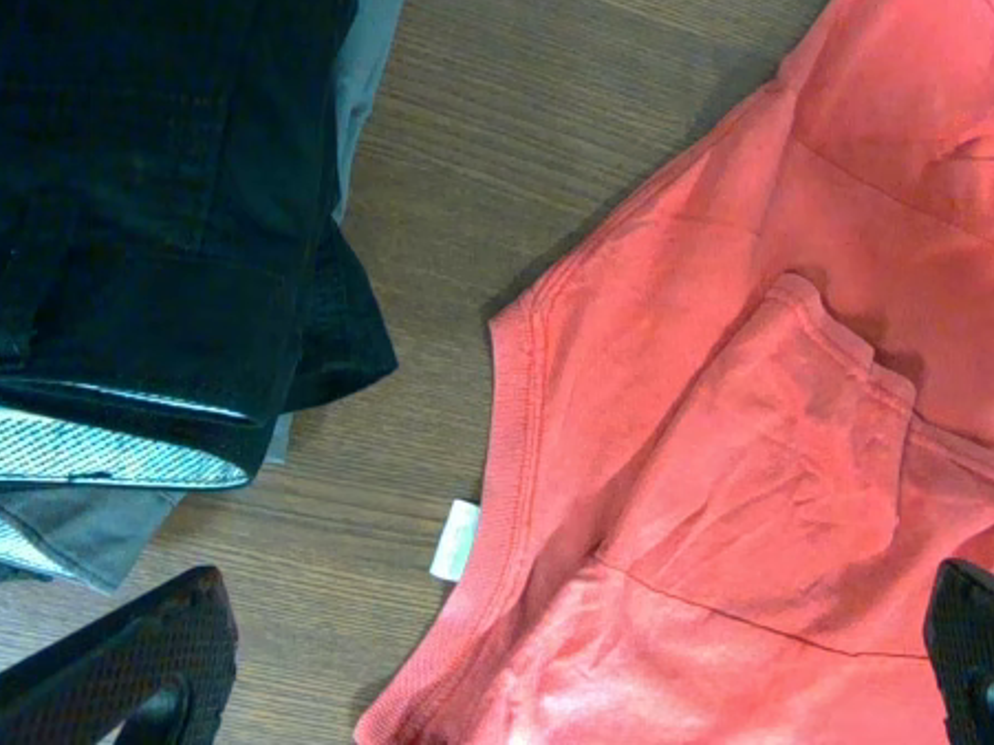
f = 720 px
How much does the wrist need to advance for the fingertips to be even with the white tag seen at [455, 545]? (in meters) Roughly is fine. Along the gripper's pointing direction, the white tag seen at [455, 545] lies ahead of the fingertips by 0.17 m.
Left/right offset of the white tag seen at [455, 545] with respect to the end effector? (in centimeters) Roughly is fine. To line the gripper up with the white tag seen at [455, 545], it needs to move 6 cm to the left.
